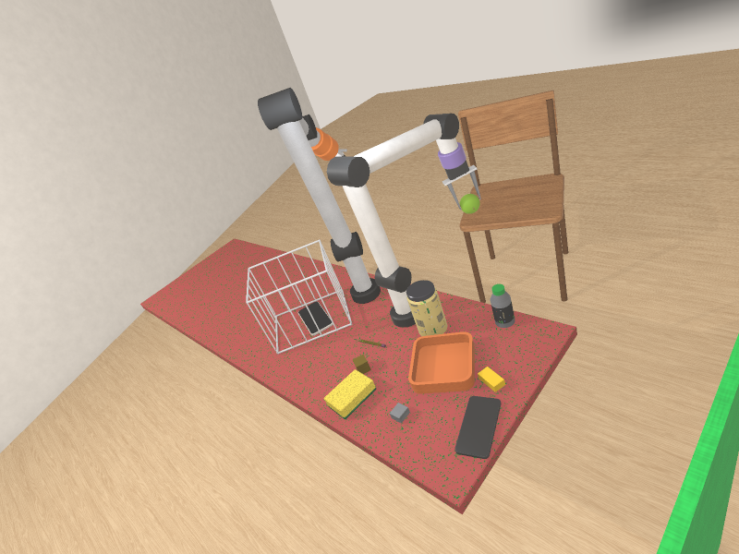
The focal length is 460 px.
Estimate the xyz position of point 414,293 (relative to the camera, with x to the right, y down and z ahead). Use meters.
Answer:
(0.112, 0.040, 1.144)

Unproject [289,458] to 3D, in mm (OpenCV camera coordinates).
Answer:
(-335, 762, 1921)

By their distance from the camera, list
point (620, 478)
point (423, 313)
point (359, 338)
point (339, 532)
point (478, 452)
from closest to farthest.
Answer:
point (478, 452) < point (423, 313) < point (359, 338) < point (620, 478) < point (339, 532)

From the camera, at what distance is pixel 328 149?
1.507m

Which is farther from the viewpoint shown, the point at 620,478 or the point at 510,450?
the point at 510,450

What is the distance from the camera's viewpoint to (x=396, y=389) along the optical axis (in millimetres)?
1103

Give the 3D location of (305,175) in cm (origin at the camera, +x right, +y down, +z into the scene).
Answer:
(-16.2, -25.5, 115.2)

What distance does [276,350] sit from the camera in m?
1.369

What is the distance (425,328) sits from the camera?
117.9 cm

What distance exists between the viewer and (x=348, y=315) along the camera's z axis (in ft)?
4.572

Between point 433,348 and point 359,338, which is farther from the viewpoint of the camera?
point 359,338

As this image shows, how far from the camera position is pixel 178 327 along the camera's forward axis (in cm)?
168.0

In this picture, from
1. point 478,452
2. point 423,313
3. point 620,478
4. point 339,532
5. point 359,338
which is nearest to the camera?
point 478,452

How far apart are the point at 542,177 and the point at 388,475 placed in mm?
1514

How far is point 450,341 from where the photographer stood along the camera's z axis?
1158mm

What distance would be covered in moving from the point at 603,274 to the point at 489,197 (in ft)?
2.177

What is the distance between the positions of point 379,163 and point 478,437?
0.641 meters

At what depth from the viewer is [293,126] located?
106.0 centimetres

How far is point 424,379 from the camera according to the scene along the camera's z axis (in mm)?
1097

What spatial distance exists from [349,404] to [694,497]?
0.680 metres

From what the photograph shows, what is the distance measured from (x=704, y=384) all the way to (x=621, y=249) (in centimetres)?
87.4

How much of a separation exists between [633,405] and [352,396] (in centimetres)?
112.8
